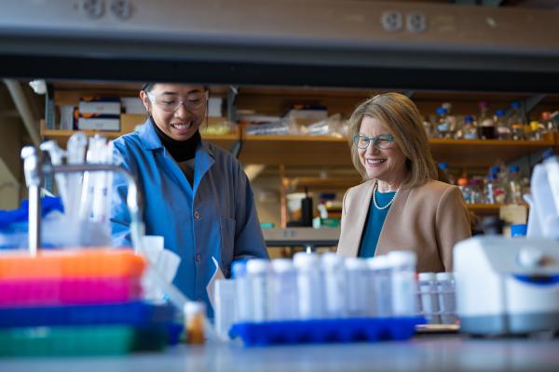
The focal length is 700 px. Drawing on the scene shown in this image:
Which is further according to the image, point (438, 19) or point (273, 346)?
point (273, 346)

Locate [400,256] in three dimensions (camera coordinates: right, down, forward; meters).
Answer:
(0.19, 0.11, 1.09)

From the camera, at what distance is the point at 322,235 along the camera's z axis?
3781mm

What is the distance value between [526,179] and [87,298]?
377 cm

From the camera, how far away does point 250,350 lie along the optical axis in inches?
38.3

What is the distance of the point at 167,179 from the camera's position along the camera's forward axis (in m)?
2.08

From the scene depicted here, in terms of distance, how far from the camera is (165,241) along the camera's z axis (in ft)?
6.57

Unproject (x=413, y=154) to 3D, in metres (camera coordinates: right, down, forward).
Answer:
(0.44, -0.10, 2.30)

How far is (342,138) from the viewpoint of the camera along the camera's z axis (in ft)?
12.8

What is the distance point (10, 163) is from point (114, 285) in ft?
20.6

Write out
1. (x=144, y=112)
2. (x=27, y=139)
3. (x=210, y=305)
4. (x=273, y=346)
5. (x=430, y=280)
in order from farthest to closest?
(x=27, y=139) → (x=144, y=112) → (x=210, y=305) → (x=430, y=280) → (x=273, y=346)

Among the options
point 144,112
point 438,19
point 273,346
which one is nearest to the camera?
point 438,19

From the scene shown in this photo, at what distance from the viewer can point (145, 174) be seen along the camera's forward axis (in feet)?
6.74

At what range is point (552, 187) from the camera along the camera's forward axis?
1.23 metres

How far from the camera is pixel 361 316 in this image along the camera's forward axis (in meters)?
1.08

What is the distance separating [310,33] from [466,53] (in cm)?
19

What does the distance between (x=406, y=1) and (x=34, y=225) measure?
66 cm

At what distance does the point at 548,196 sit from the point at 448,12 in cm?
58

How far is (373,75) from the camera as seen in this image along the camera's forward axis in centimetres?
84

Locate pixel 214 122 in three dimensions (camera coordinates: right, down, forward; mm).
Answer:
(-362, -357, 3941)

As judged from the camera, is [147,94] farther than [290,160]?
No

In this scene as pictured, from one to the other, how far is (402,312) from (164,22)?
23.5 inches

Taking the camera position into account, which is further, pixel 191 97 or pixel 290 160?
pixel 290 160
